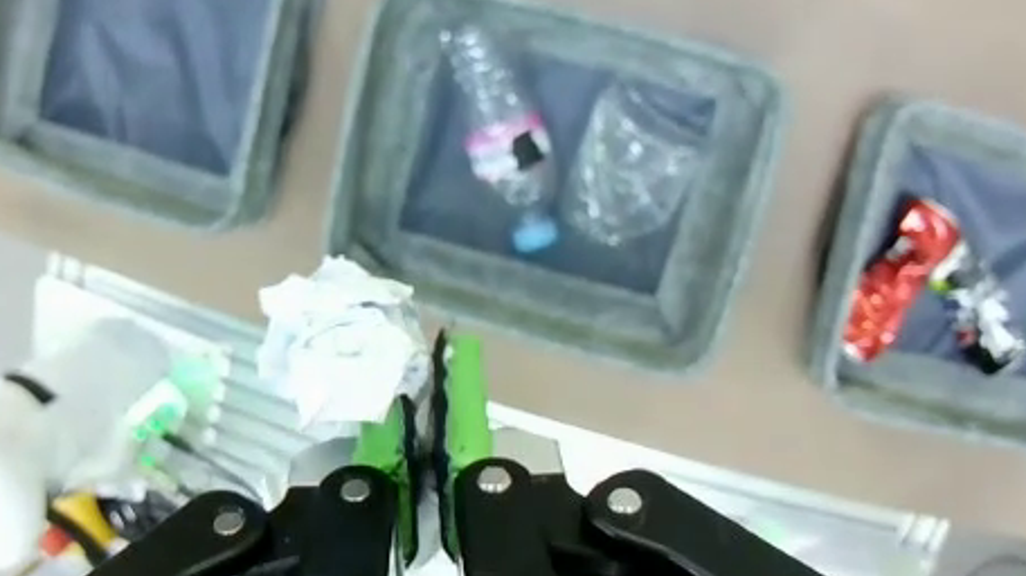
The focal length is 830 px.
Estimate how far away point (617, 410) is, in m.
0.625
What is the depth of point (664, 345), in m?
0.587
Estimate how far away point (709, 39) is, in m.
0.571
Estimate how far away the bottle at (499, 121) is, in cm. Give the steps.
True span ≈ 16.9 cm
Edge pixels: (466, 22), (542, 249)
Apparent span = √((542 − 466)² + (249 − 22)²) = 239 px
Distance from the camera = focal length × true span ÷ apparent span = 830 × 16.9 ÷ 239 = 58.7 cm
